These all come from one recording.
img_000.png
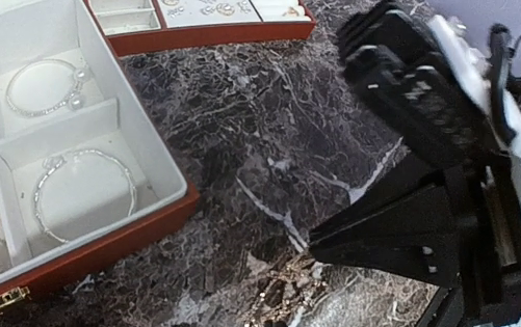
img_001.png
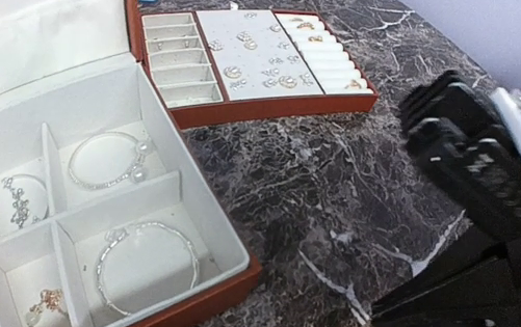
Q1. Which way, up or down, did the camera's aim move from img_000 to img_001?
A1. up

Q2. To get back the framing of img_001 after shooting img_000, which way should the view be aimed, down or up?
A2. up

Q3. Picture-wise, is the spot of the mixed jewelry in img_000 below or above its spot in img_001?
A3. above

